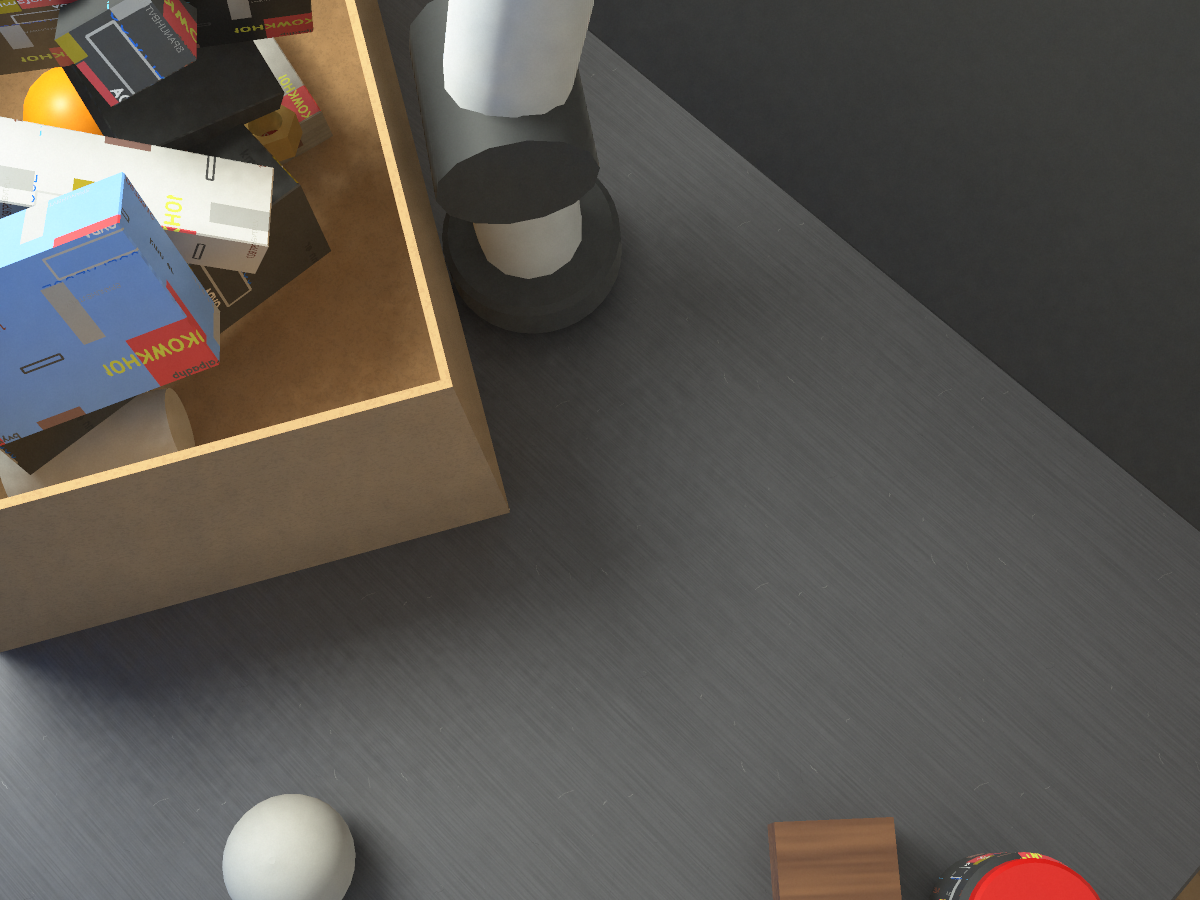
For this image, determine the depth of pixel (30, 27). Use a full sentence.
The distance from the camera to pixel (30, 27) is 64.2 cm.
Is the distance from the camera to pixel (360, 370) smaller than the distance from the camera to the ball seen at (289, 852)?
No.
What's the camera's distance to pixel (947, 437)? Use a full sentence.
In this image, the depth of pixel (947, 437) is roughly 79.5 cm.
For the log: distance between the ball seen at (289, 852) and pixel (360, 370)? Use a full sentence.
The distance separating the ball seen at (289, 852) and pixel (360, 370) is roughly 28.1 cm.
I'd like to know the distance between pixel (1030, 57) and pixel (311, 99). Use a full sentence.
Pixel (311, 99) lies at a distance from pixel (1030, 57) of about 53.2 cm.
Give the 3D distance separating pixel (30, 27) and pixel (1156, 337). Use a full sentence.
Going straight from pixel (30, 27) to pixel (1156, 337) covers 92.0 cm.
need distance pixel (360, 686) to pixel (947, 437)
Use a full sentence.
A straight line from pixel (360, 686) to pixel (947, 437) would be 36.0 cm long.
